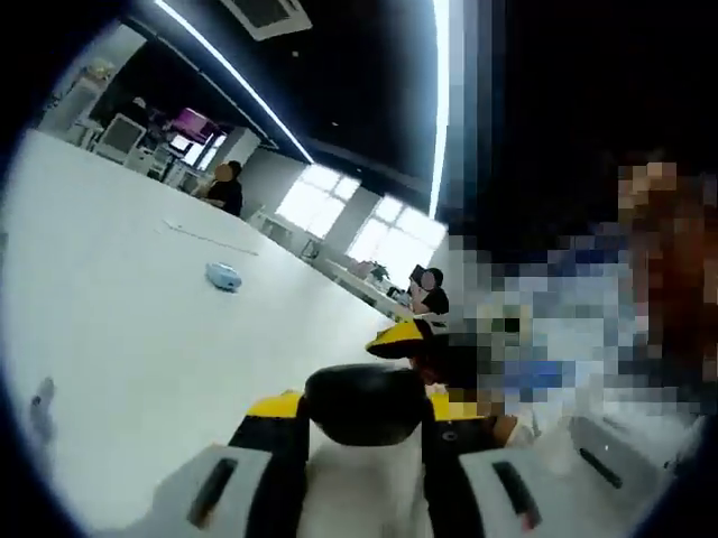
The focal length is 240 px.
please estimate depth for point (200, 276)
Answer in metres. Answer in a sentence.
Point (200, 276) appears at a camera distance of 0.26m.
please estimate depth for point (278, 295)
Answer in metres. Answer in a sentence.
Point (278, 295) appears at a camera distance of 0.40m.
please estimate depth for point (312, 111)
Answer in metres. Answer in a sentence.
Point (312, 111) appears at a camera distance of 2.91m.
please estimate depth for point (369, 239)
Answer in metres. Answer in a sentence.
Point (369, 239) appears at a camera distance of 4.81m.
